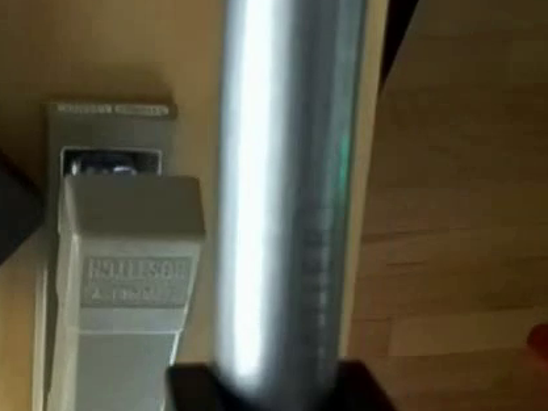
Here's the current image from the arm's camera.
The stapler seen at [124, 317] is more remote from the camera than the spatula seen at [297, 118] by 0.087 m.
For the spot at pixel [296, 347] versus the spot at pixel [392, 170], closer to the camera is the spot at pixel [296, 347].
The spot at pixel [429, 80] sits 1.155 m from the camera.
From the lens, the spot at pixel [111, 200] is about 0.226 m away.
